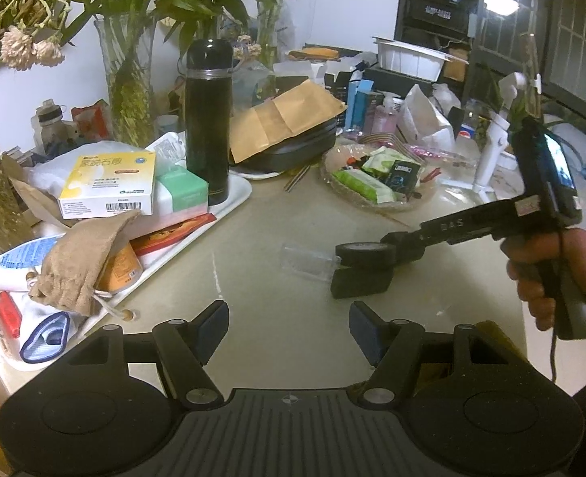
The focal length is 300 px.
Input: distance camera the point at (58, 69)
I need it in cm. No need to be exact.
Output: I'd estimate 53 cm.
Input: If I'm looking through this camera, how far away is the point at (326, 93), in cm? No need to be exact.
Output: The camera is 48 cm from the point at (326, 93).
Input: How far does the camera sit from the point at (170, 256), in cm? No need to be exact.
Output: About 32 cm.
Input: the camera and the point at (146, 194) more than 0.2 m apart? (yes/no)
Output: Yes
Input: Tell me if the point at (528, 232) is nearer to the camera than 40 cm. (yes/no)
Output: Yes
